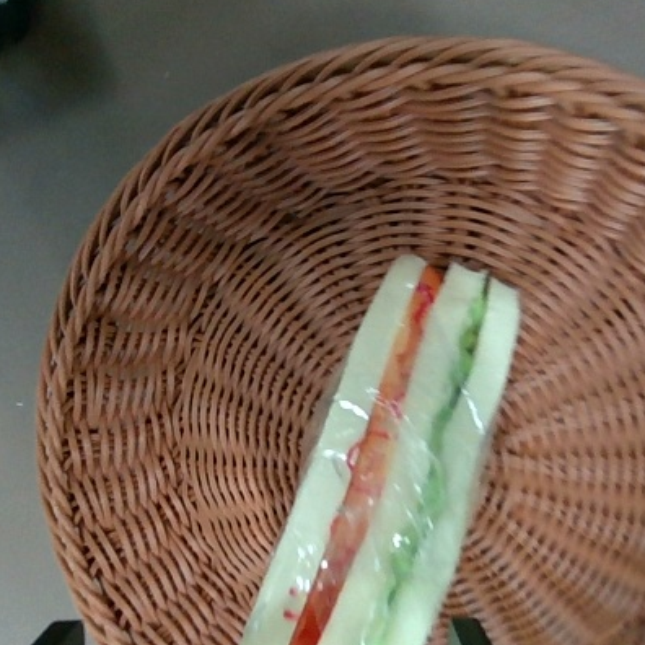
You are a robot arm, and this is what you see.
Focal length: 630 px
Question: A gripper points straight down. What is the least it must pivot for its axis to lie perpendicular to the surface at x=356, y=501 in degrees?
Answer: 14 degrees

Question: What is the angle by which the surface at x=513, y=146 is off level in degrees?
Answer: 57 degrees

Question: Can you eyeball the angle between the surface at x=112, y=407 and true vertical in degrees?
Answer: 33 degrees

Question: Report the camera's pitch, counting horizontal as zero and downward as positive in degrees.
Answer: 73 degrees

